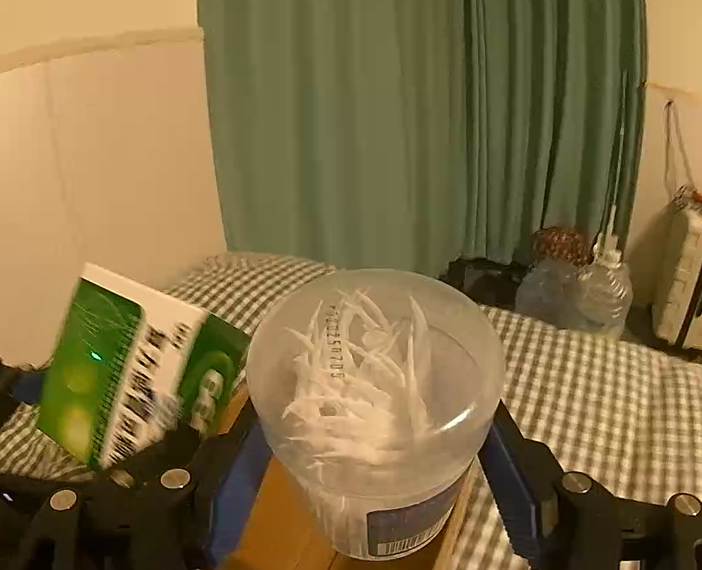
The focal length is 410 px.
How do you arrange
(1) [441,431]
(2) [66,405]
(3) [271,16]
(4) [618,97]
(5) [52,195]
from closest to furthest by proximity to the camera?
1. (1) [441,431]
2. (2) [66,405]
3. (5) [52,195]
4. (3) [271,16]
5. (4) [618,97]

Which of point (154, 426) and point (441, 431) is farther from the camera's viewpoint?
point (154, 426)

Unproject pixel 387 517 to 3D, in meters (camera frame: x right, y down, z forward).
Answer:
(0.010, 0.067, 0.103)

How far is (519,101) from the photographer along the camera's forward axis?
5.888 feet

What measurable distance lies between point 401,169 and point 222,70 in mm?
832

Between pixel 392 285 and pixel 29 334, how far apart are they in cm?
66.6

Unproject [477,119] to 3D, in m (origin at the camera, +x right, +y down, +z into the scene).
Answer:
(0.645, -0.860, 1.903)

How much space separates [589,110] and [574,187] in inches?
17.11

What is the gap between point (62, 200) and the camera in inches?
20.57

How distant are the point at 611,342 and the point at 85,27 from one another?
37.17 inches

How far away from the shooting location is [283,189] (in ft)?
3.41

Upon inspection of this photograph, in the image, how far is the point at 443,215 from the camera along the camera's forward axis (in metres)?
1.92

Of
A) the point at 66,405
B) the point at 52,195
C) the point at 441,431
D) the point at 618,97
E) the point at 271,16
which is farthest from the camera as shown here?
the point at 618,97

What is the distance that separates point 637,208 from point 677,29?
0.96m

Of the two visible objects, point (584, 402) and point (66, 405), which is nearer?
point (66, 405)

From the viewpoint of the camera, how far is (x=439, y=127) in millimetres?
1664

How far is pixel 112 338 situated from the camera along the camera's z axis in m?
0.17

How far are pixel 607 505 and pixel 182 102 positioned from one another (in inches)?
32.36

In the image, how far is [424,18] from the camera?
54.10 inches

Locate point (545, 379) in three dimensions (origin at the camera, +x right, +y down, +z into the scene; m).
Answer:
(0.232, 0.114, 0.438)

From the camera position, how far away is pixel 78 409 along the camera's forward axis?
15.5 cm

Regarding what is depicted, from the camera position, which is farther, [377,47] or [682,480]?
[377,47]

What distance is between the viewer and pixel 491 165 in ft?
6.62
